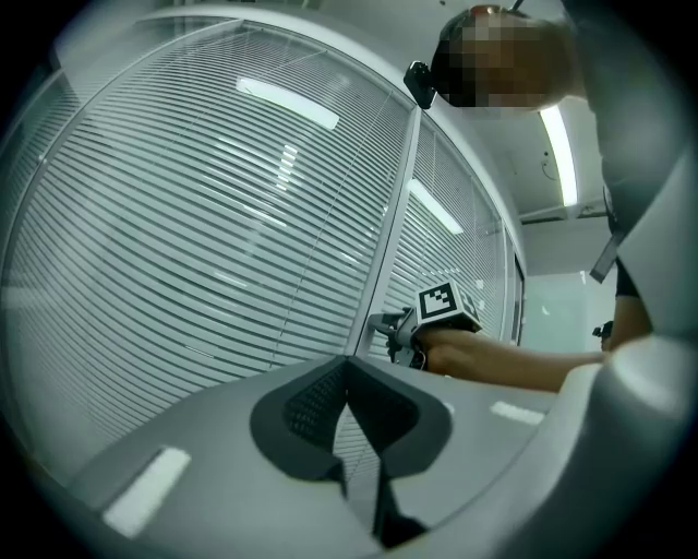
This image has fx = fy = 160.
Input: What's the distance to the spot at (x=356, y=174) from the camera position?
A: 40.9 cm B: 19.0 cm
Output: A
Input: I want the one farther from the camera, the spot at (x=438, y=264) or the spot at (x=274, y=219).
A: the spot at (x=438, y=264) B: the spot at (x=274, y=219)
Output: A
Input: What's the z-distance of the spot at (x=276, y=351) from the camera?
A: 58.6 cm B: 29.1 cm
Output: B
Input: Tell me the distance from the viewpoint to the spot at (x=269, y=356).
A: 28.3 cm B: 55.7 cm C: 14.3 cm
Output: A
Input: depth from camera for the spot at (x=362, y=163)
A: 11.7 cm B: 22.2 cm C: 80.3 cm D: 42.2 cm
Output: D
